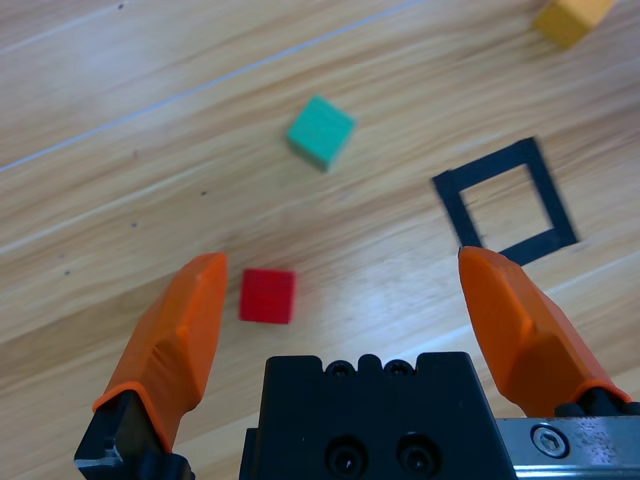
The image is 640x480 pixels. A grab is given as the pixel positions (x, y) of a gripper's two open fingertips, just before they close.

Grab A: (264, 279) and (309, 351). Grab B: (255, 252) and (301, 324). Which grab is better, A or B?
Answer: B

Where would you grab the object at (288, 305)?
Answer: [[233, 289], [308, 297]]

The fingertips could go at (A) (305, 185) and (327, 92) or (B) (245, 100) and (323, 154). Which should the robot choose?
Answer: A

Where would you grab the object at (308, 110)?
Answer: [[290, 119], [352, 161]]

